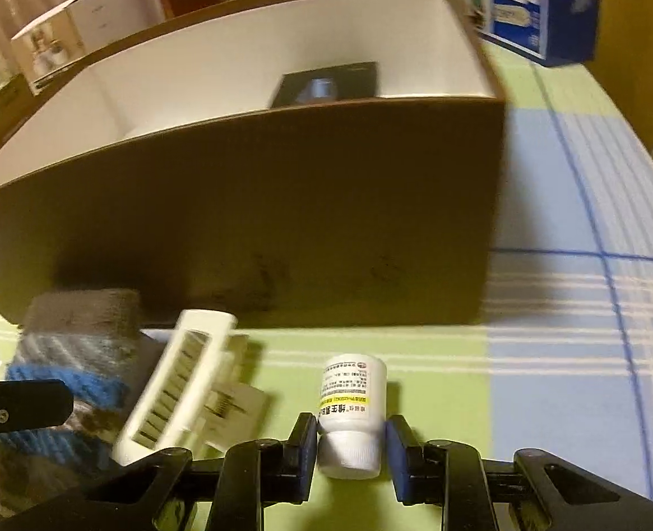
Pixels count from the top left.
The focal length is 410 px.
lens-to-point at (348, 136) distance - 124 millimeters
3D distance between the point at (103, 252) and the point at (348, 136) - 129 millimeters
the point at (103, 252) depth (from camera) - 179 millimeters
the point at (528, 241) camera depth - 220 millimeters
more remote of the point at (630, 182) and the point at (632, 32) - the point at (632, 32)
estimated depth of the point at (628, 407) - 145 millimeters
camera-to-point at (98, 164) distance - 139 millimeters
